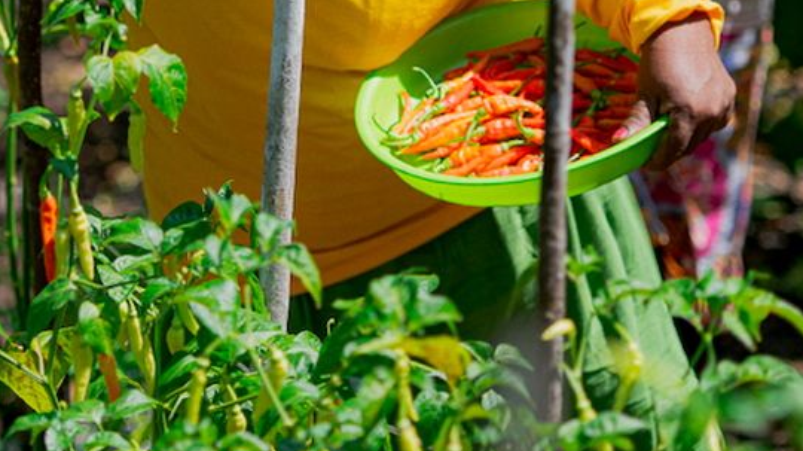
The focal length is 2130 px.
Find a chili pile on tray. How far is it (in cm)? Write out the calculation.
Pixel: (512, 110)
Edge pixels: (387, 137), (637, 82)
Size in the image = sqrt((637 - 387)**2 + (137 - 82)**2) = 256 px
Physical size ~ 28.1 cm
Distance from the camera = focal length * physical size / size in the image = 2130 * 28.1 / 256 = 233.8 cm
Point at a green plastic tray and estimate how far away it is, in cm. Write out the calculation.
Pixel: (451, 55)
Edge pixels: (366, 81), (655, 145)
Size in the image = sqrt((655 - 366)**2 + (145 - 81)**2) = 296 px
Physical size ~ 33.8 cm
Distance from the camera = focal length * physical size / size in the image = 2130 * 33.8 / 296 = 243.2 cm
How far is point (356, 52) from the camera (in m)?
2.437
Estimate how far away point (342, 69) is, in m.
2.451
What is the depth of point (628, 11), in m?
2.267
